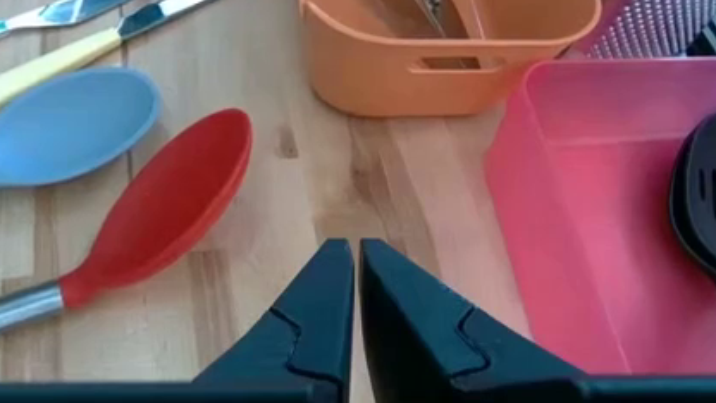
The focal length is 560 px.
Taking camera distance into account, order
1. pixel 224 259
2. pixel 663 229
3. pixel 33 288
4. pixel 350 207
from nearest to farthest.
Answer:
pixel 33 288, pixel 224 259, pixel 350 207, pixel 663 229

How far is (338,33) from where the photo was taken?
242 mm

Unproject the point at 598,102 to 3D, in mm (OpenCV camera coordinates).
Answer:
(126, -53, 305)

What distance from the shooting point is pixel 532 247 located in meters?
0.272

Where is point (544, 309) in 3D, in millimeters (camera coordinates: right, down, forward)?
(85, 49, 269)

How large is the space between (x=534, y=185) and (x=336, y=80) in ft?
0.351

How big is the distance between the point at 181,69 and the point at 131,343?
5.95 inches

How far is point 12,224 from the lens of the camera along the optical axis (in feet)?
0.821

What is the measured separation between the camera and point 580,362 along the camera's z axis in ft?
0.794

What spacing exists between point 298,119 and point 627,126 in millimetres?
189

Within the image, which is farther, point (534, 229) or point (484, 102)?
point (484, 102)

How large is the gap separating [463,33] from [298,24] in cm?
10.0

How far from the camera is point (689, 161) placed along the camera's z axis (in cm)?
31.8

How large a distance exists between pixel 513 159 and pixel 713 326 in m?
0.134

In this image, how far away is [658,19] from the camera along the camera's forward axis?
31.7 cm

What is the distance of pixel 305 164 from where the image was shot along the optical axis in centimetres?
29.7

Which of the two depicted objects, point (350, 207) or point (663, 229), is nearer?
point (350, 207)

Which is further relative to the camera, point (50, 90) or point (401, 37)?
point (401, 37)

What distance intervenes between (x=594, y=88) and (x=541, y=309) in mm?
115

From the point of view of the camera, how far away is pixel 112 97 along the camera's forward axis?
10.67 inches

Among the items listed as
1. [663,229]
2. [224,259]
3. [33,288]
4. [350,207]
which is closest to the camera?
[33,288]

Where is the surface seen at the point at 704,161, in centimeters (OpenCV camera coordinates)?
(18.9, -2.3, 32.0)

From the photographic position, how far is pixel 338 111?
315mm
